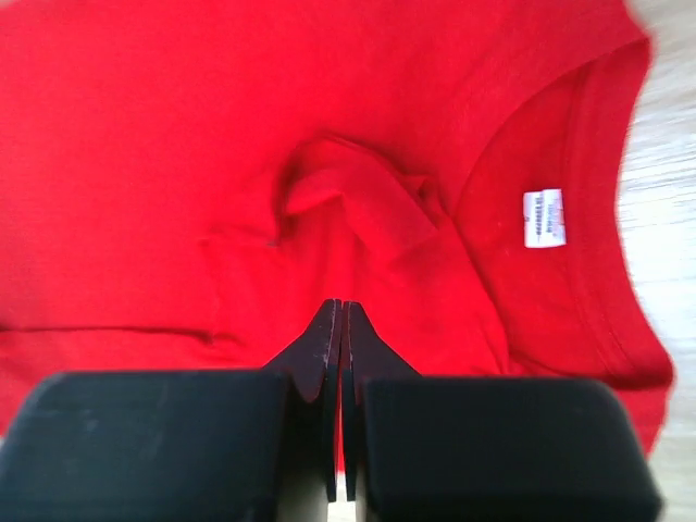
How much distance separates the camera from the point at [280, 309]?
0.270 m
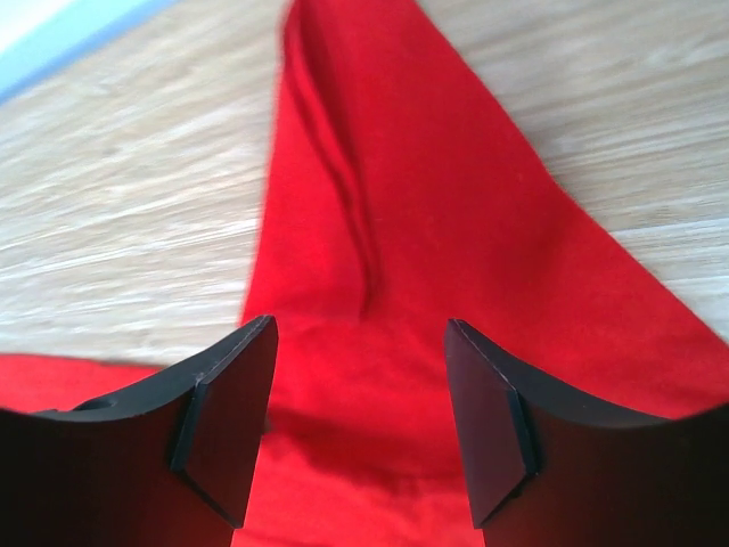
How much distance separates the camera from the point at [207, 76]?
0.205 m
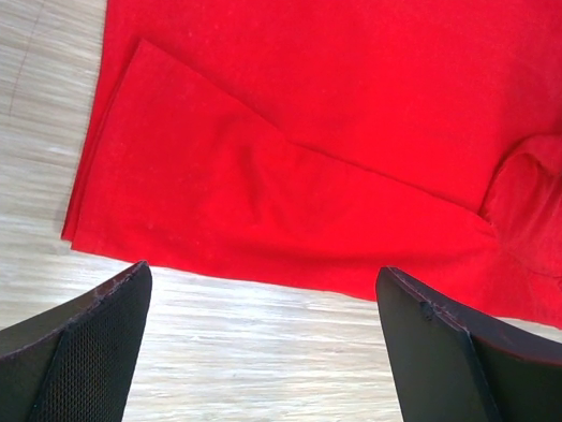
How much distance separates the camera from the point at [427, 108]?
0.377 m
